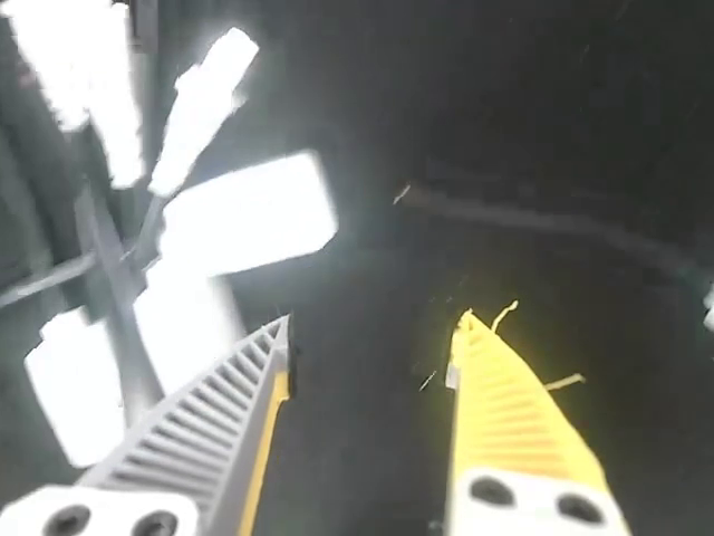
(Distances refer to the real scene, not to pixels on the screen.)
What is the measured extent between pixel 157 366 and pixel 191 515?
0.140 meters

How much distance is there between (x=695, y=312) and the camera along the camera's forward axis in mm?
202

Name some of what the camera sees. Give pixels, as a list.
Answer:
- loose white plugs (196, 107)

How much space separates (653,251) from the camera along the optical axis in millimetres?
194

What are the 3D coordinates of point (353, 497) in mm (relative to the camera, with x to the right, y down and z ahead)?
(4, 105, 226)

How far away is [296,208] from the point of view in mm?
183

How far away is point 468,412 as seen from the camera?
95mm

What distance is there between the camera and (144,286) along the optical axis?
0.622 feet

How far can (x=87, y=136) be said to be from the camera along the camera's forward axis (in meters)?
0.173

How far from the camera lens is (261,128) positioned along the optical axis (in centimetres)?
17.5

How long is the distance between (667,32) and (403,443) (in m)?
0.182

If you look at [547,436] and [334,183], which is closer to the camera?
[547,436]

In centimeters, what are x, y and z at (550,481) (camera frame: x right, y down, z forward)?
(3.0, 3.3, 7.5)

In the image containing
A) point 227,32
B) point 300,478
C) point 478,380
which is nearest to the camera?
point 478,380

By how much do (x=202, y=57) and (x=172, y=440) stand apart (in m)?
0.125

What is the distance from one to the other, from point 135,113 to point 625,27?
0.546 ft

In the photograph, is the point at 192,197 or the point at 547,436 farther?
the point at 192,197

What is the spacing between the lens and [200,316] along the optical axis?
0.194 metres
